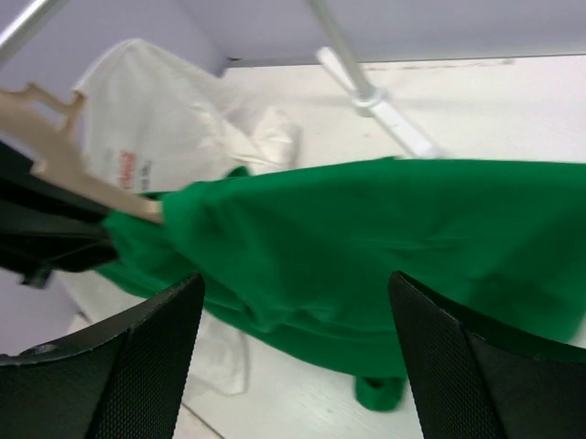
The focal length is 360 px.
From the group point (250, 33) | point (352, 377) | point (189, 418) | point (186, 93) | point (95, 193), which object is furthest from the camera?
point (250, 33)

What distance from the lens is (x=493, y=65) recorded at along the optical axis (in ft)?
1.841

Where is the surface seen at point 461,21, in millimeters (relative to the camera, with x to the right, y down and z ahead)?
(260, -329, 573)

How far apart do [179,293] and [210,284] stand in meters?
0.104

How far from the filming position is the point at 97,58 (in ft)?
2.390

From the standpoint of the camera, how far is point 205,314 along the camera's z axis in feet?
1.862

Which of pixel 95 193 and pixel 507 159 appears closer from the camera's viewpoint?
pixel 95 193

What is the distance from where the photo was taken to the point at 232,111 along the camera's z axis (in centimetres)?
76.5

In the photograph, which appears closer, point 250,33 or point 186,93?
point 186,93

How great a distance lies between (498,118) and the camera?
524mm

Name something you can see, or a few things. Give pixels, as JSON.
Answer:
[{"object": "hanger", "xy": [63, 164]}, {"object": "t-shirt", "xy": [367, 239]}]

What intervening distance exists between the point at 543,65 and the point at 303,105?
41.0cm

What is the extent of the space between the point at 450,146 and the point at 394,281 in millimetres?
468

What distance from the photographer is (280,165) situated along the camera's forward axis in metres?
0.641

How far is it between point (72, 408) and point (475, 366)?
78 mm

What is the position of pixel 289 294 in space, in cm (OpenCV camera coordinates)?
(-0.6, 4.0, 20.7)

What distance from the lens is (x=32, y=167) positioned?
214 millimetres

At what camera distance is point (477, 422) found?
74 mm
